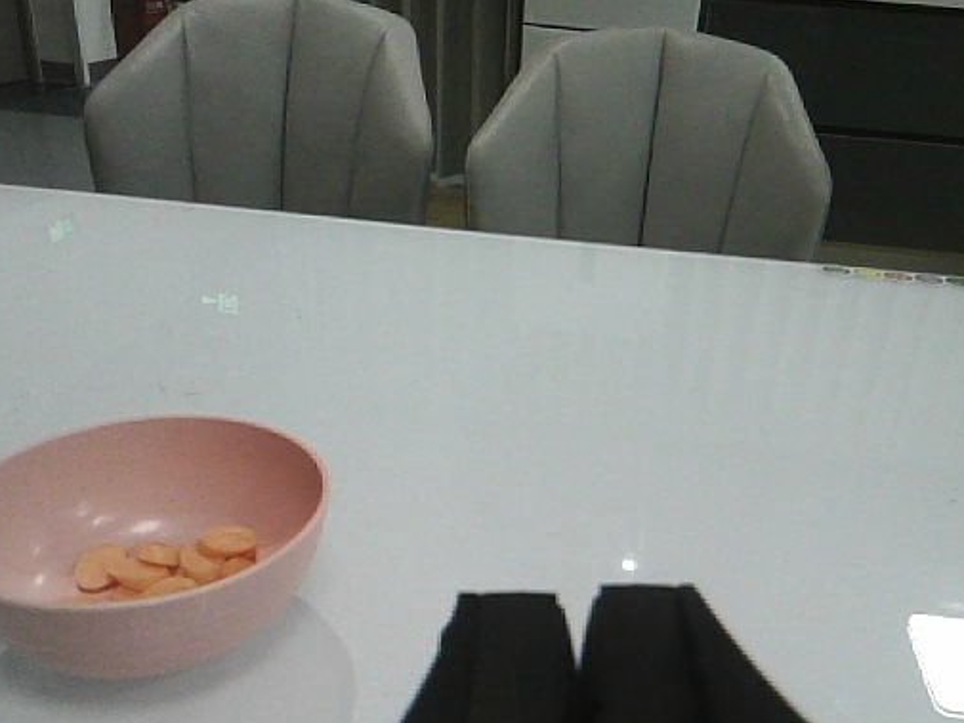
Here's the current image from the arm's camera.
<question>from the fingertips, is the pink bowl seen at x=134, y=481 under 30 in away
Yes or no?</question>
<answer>Yes.</answer>
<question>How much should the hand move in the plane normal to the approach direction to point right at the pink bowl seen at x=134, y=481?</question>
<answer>Left by 7.3 in, then down by 4.1 in.</answer>
